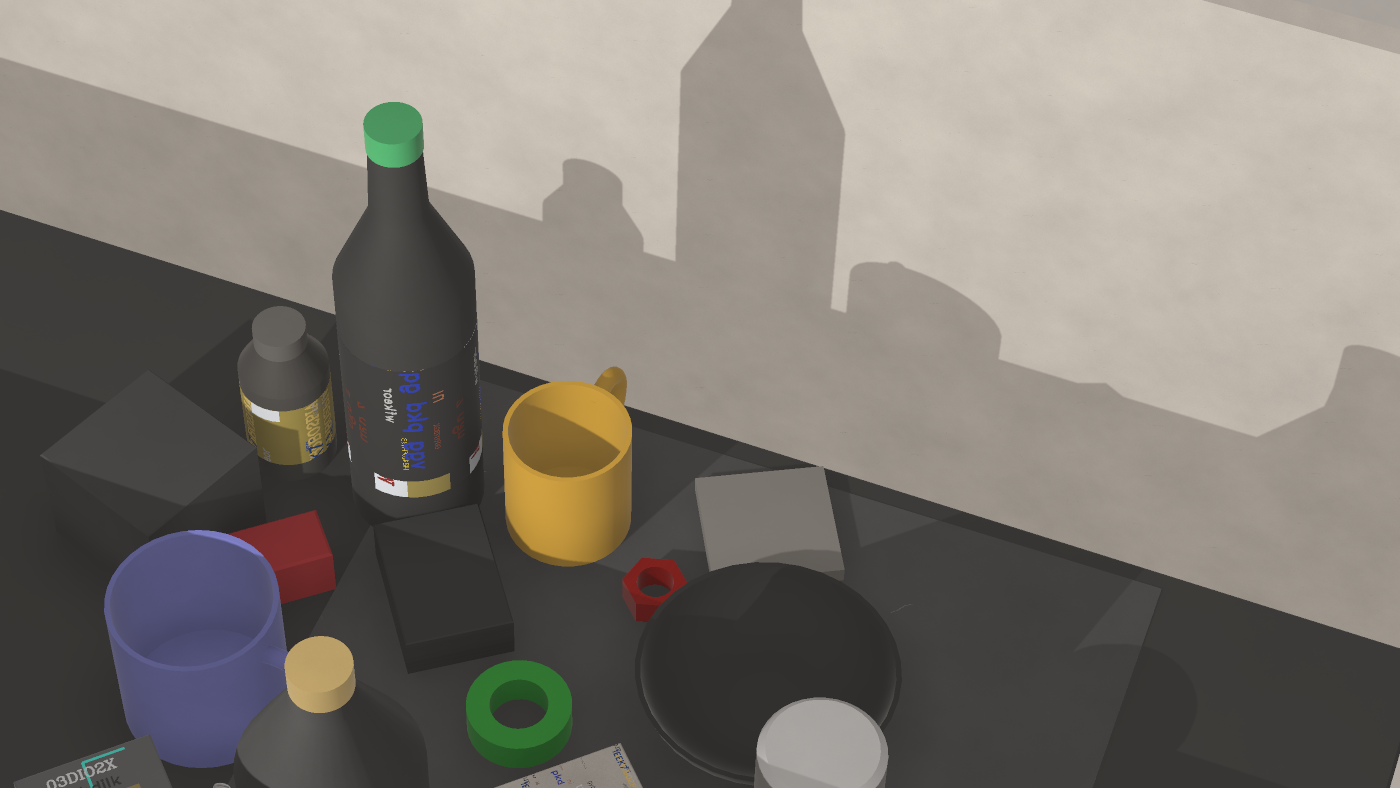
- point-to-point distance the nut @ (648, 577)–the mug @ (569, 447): 0.09m.
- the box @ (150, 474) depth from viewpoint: 1.79m.
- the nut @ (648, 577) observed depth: 1.83m.
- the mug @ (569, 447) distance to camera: 1.87m.
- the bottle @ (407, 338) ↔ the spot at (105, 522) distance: 0.21m.
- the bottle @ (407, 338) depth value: 1.71m.
